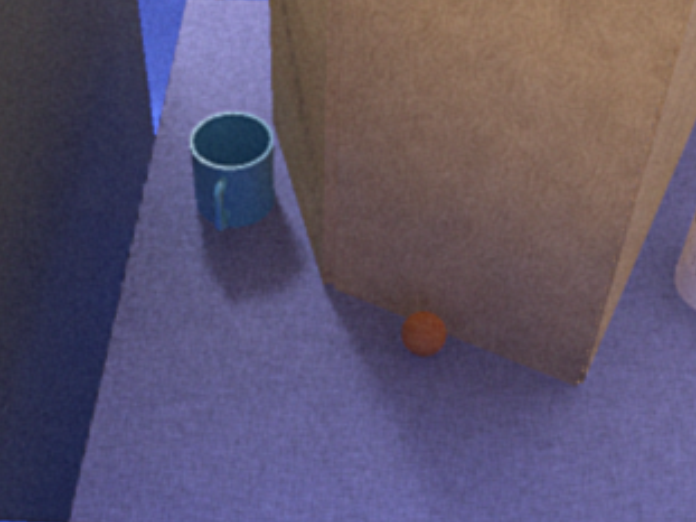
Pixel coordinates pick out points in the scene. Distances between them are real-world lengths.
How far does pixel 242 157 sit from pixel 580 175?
0.46 metres

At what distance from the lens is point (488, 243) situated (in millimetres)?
1024

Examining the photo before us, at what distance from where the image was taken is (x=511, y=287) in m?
1.05

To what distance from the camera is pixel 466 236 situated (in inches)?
40.61

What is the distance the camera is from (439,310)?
3.679 feet

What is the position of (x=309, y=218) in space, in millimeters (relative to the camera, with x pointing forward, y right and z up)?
(1183, -39, 43)

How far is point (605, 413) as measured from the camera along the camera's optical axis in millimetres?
1089

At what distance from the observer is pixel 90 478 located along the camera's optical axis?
1.03 m

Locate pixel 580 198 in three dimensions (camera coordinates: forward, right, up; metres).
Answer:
(0.939, 0.187, 0.051)

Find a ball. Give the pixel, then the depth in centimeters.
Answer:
(424, 334), 109.3 centimeters

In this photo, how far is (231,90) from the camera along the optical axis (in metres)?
1.37

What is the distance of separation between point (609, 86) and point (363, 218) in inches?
11.92

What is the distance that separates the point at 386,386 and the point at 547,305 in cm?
17.0

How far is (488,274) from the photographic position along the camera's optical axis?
3.455 feet

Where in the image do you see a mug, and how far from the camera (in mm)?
[233, 184], 1178 mm
